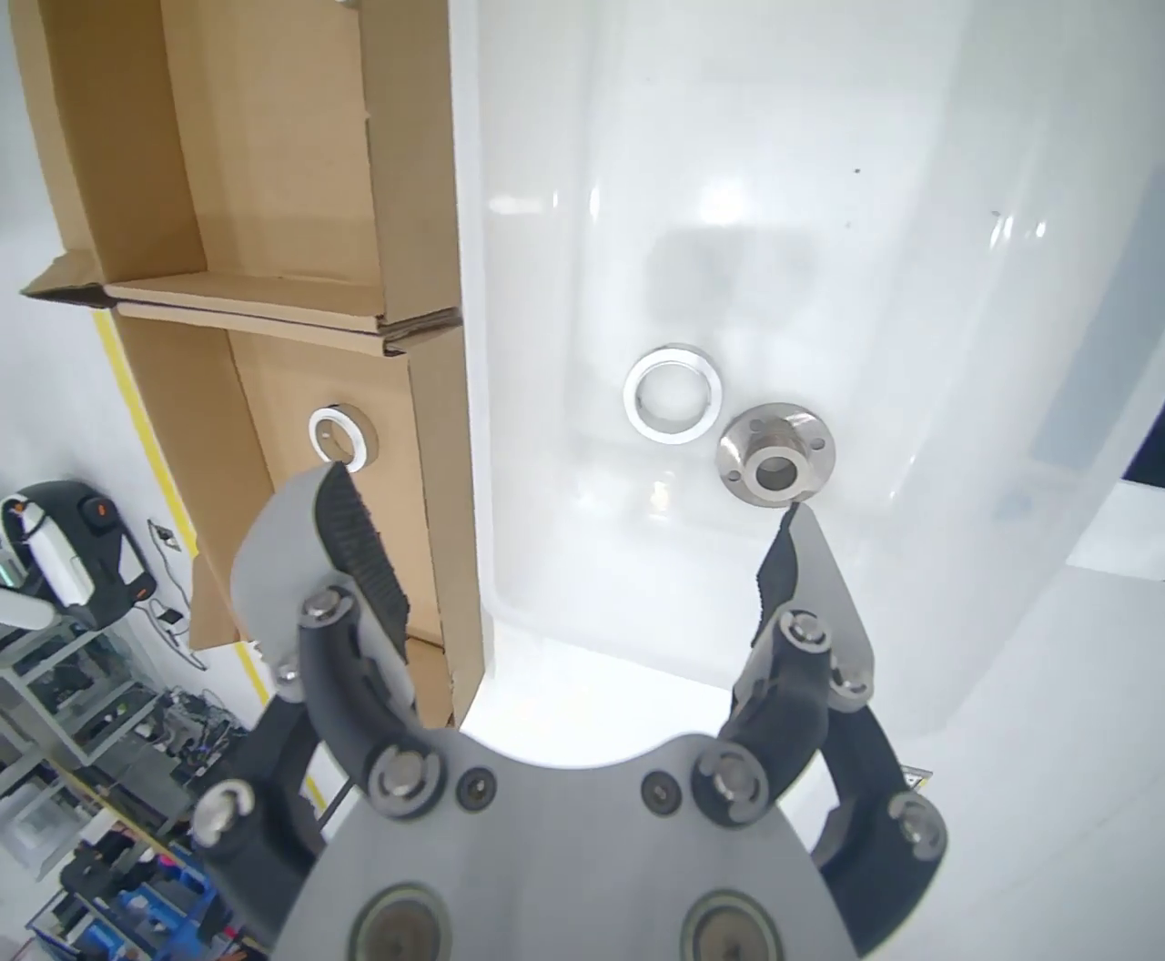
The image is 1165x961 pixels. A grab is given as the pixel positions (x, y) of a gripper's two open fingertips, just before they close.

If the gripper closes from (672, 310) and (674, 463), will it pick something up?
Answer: Yes

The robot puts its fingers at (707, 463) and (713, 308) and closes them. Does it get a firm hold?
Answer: No

